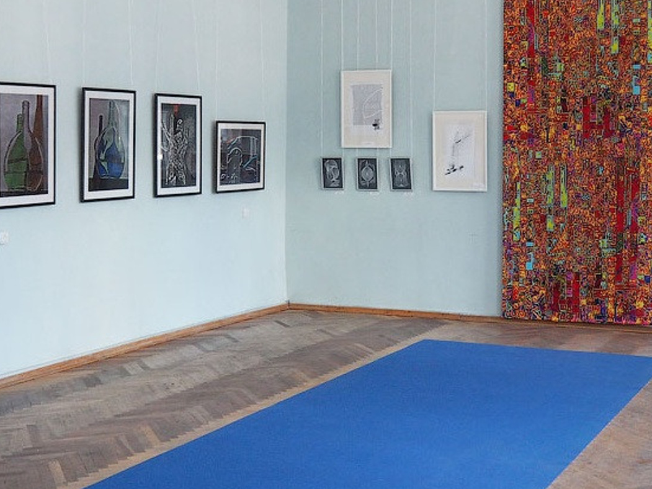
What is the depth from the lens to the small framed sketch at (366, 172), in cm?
964.0
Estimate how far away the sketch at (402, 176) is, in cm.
949.9
